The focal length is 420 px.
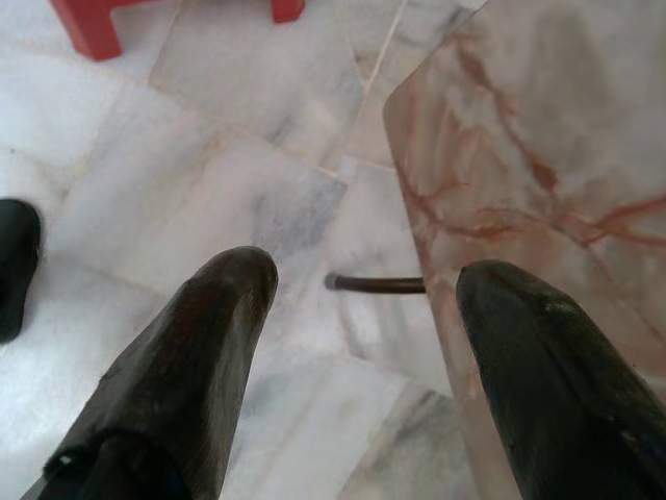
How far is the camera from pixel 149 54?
2.025ft

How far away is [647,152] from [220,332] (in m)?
0.223

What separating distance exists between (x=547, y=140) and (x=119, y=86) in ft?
1.938

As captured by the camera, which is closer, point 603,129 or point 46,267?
point 603,129

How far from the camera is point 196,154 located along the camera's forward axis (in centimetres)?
63.1

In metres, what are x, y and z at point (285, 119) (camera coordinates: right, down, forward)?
(-0.073, -0.201, 0.661)

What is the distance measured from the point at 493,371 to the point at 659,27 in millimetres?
190

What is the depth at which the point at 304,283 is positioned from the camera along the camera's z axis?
2.192ft

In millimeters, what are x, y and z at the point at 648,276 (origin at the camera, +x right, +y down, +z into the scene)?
(163, 15, 214)

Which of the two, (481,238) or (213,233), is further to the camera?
(213,233)

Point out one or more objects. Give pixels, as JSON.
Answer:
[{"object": "thin dark strut", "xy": [375, 283]}]

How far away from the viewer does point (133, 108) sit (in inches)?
24.09

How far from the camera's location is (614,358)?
0.062 m

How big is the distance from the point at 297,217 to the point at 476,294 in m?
0.579

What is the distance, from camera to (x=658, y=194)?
7.84 inches

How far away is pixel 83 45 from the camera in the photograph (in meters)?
0.572

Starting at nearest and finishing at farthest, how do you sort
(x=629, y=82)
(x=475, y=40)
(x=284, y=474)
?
(x=629, y=82) < (x=475, y=40) < (x=284, y=474)

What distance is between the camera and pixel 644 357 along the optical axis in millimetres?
228
